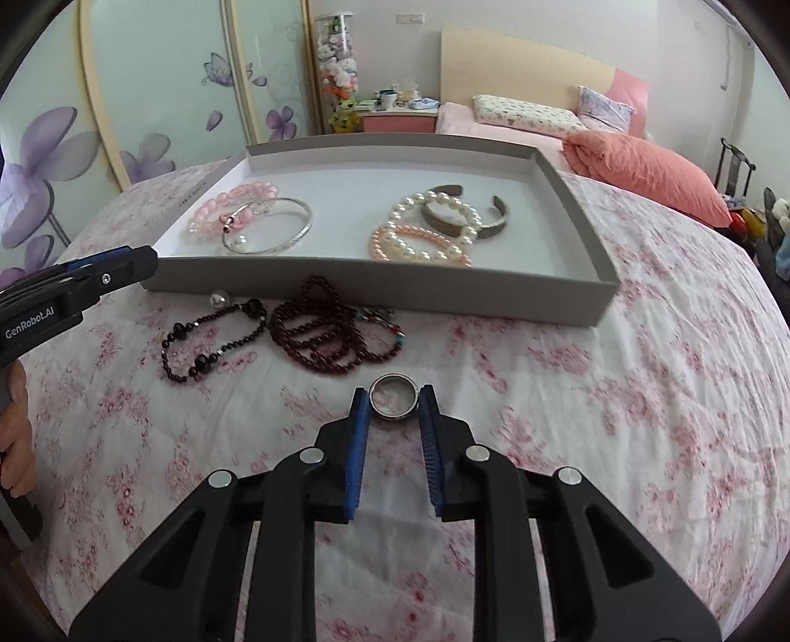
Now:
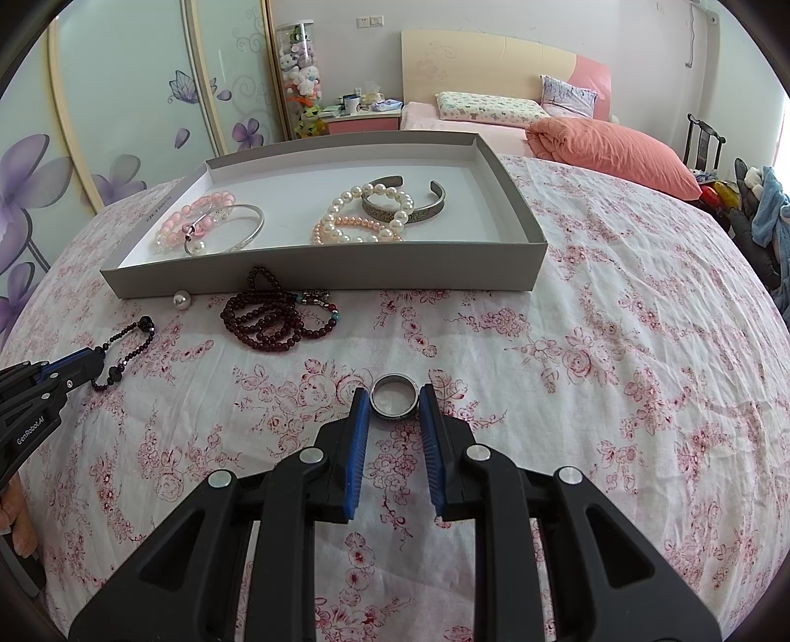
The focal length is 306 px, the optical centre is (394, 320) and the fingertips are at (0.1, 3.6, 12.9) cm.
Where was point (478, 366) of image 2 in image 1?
[546, 405]
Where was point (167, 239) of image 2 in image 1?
[202, 229]
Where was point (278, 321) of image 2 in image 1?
[336, 339]
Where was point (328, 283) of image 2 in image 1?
[392, 301]
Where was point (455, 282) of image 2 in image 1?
[527, 313]
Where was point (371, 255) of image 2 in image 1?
[443, 277]
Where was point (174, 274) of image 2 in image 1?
[213, 272]
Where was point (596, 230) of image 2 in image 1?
[648, 263]
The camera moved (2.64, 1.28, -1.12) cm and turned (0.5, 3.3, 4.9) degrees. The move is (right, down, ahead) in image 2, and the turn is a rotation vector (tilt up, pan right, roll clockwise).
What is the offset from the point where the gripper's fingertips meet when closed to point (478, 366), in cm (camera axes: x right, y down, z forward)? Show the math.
In image 1: (546, 405)
Lens distortion: too large to triangulate
Estimated depth: about 13.7 cm
Right of the camera = (x - centre x) * depth / focal length = (478 - 394) * 13.7 / 306 = 3.8 cm
Down from the camera = (y - centre y) * depth / focal length = (366 - 320) * 13.7 / 306 = 2.1 cm
From the fingertips = (right, down, depth) - fingertips = (3.8, 2.1, 13.7) - (0.1, 3.6, 12.9) = (3.7, -1.5, 0.8) cm
Between the fingers? maybe
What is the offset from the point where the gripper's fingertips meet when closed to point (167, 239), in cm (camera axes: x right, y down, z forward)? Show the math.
In image 1: (202, 229)
Lens distortion: too large to triangulate
Estimated depth: about 21.4 cm
Right of the camera: about -20.7 cm
Down from the camera: about -7.4 cm
From the fingertips = (right, down, depth) - fingertips = (-20.7, -7.4, 21.4) - (0.1, 3.6, 12.9) = (-20.8, -11.0, 8.5) cm
Between the fingers? no
